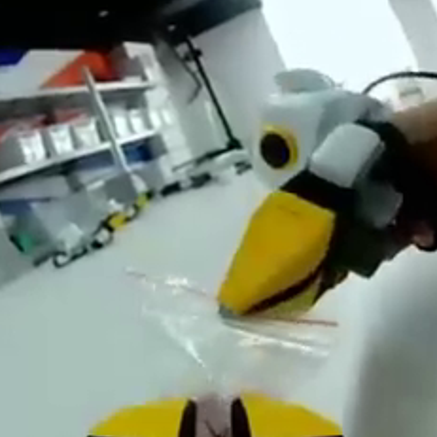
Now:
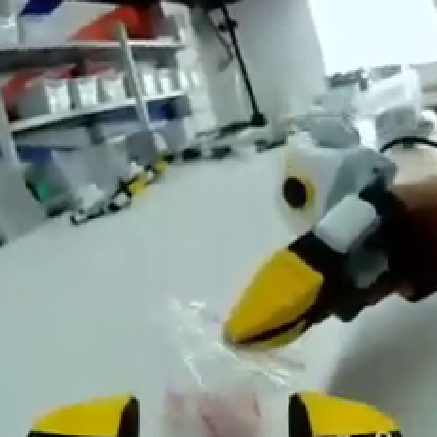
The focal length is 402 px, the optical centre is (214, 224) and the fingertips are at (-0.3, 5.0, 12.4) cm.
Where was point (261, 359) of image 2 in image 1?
[277, 329]
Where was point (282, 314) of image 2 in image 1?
[294, 269]
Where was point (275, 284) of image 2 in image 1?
[273, 234]
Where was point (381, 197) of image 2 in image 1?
[378, 126]
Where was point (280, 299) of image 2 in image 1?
[286, 250]
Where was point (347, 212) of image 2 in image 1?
[343, 140]
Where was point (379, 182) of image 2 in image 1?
[371, 116]
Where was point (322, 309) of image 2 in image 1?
[338, 260]
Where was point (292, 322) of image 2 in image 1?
[308, 277]
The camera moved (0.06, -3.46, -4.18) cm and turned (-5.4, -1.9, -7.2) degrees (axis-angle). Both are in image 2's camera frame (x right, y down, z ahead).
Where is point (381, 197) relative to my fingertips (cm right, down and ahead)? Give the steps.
Same point in image 1: (378, 126)
Lens distortion: significant, but it mostly cancels in the depth
Corrected for the turn = (378, 126) rotated by (5.4, 1.9, 7.2) degrees = (412, 106)
Disparity in y = 106 − 197 = -91 px
Pixels from centre = 106 − 224 = -118 px
Depth = (focal length × move down − pixels from centre × move ahead) ÷ disparity = (402 × (-3.46) − (-118) × (-4.18)) ÷ (-91) = (-1390.92 − 493.24) ÷ (-91) = -1884.16 ÷ (-91) = 20.7 cm
Right of the camera ≈ 9.2 cm
Down from the camera ≈ -1.5 cm
From the fingertips = (right, down, depth) − fingertips = (9.2, -1.5, 20.7) − (-0.3, 5.0, 12.4) = (9.5, -6.5, 8.3) cm
Is that point where the fingertips would close? no
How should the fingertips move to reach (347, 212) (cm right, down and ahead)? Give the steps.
Same point in image 1: (343, 140)
Lens distortion: small
Corrected for the turn = (343, 140) rotated by (5.4, 1.9, 7.2) degrees = (373, 117)
Disparity in y = 117 − 212 = -95 px
Pixels from centre = 117 − 224 = -107 px
Depth = (focal length × move down − pixels from centre × move ahead) ÷ disparity = (402 × (-3.46) − (-107) × (-4.18)) ÷ (-95) = (-1390.92 − 447.26) ÷ (-95) = -1838.18 ÷ (-95) = 19.3 cm
Right of the camera ≈ 6.7 cm
Down from the camera ≈ -0.6 cm
From the fingertips = (right, down, depth) − fingertips = (6.7, -0.6, 19.3) − (-0.3, 5.0, 12.4) = (7.0, -5.6, 6.9) cm
Is that point where the fingertips would close? no
